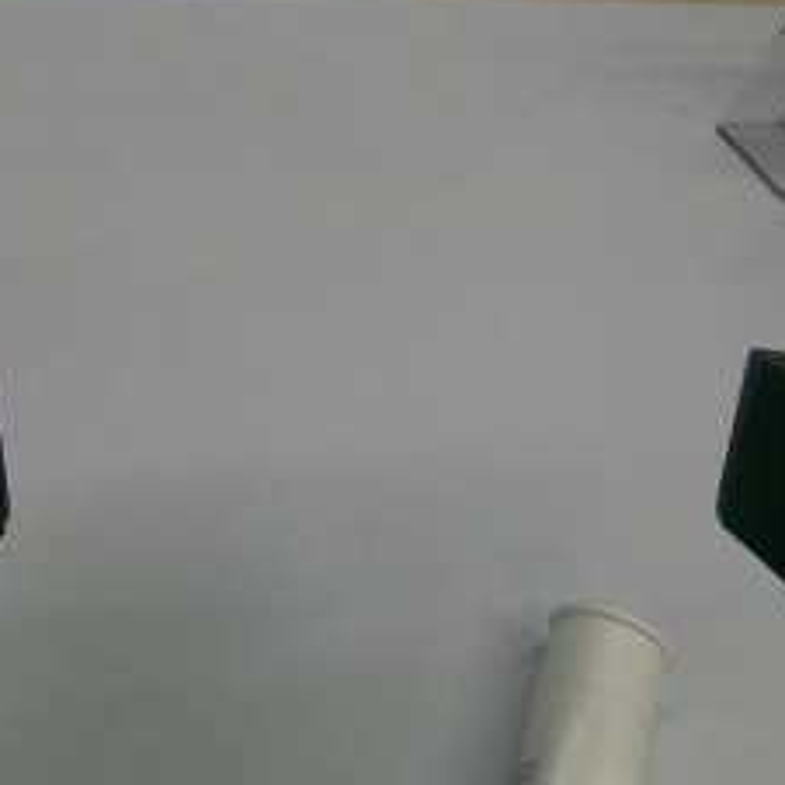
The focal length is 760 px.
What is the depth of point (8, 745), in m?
0.152
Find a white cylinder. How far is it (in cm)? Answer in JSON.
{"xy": [585, 738], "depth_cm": 15.0}
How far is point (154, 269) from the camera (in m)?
0.241
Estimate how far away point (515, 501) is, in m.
0.210
